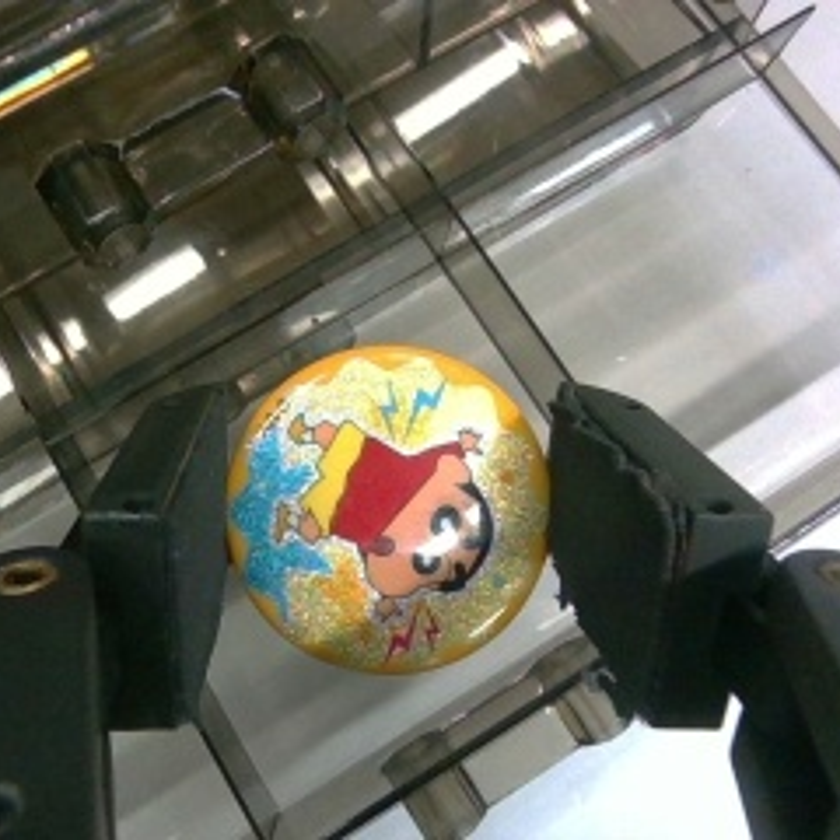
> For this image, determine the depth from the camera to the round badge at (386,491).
Approx. 9.1 cm
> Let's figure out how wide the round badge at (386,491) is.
Approx. 3.9 cm
